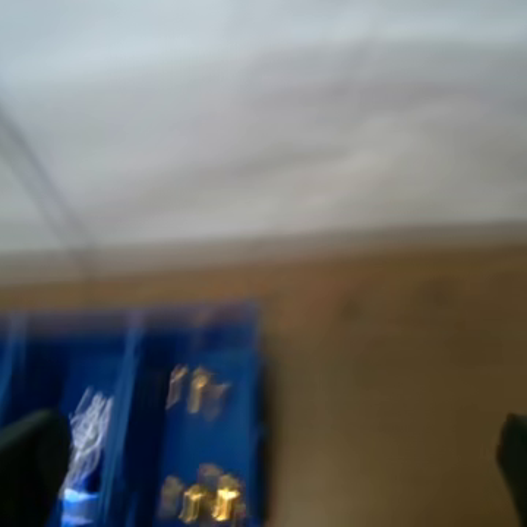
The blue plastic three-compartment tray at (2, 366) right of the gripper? no
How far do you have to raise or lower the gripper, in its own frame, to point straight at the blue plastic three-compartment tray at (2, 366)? The up/down move of the end effector in its own frame that lines it up with the blue plastic three-compartment tray at (2, 366) is 16.6 cm down.
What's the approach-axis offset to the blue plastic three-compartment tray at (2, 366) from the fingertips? The blue plastic three-compartment tray at (2, 366) is 20.9 cm ahead.
